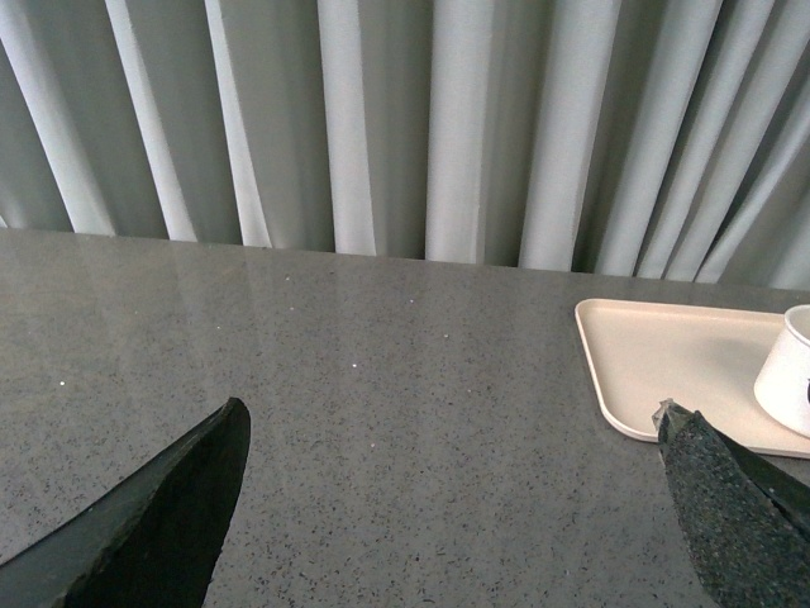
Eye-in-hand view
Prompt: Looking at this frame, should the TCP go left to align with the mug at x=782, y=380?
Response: no

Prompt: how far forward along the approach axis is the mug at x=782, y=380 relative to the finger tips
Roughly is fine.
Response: 25 centimeters.

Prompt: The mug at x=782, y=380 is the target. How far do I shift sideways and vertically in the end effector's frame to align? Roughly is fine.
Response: 30 centimeters to the right / 18 centimeters down.

